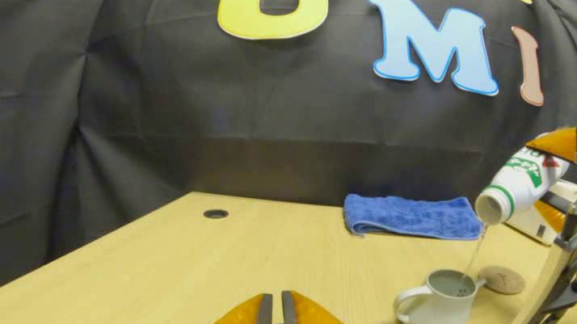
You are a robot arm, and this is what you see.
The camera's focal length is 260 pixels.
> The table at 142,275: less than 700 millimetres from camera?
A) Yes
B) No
A)
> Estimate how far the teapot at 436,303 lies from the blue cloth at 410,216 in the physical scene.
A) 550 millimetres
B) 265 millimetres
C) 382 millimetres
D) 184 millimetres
C)
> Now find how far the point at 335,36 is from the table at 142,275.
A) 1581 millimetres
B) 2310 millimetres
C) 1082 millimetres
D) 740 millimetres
D)
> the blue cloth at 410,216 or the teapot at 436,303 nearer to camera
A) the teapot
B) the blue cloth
A)
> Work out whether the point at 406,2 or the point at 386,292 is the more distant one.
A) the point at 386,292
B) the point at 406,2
B)
